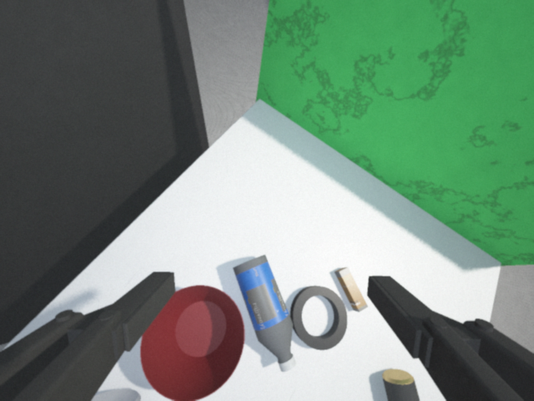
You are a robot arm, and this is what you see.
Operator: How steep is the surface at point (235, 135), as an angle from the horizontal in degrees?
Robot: 0
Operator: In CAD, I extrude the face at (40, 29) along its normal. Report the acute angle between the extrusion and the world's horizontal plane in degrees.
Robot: 0
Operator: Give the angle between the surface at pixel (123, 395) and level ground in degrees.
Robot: 90
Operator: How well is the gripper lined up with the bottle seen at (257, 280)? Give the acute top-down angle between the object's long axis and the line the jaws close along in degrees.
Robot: 66
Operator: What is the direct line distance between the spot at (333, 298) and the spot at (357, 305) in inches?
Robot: 2
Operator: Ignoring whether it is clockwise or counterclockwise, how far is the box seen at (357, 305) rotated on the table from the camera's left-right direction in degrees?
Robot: 66
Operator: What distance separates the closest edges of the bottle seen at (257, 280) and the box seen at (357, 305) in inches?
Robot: 5
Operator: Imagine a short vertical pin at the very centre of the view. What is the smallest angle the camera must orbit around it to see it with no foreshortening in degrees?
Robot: 68
